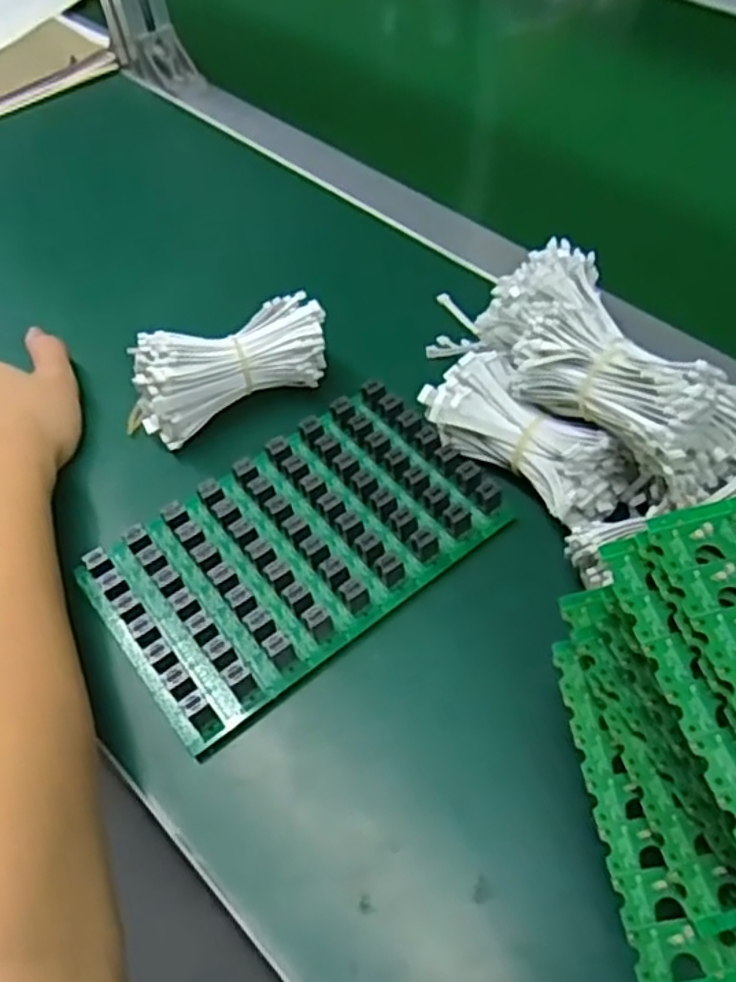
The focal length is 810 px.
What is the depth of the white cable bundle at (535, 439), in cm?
41.2
